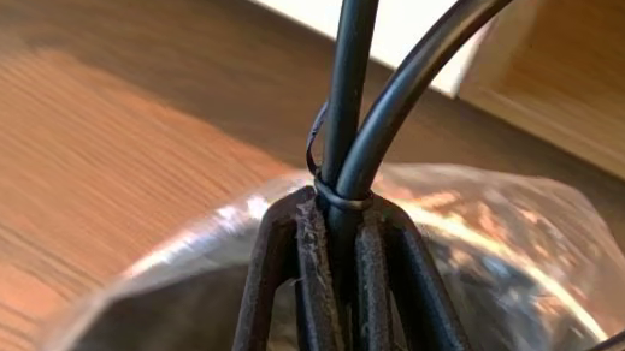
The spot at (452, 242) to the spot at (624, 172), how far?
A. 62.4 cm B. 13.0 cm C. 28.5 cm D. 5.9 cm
C
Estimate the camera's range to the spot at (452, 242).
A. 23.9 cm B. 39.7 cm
A
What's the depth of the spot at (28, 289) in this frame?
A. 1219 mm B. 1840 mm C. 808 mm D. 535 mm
D
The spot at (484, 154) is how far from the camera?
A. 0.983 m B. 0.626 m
B
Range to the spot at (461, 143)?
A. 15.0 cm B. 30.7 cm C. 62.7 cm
C
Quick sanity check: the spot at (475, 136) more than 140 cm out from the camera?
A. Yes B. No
B
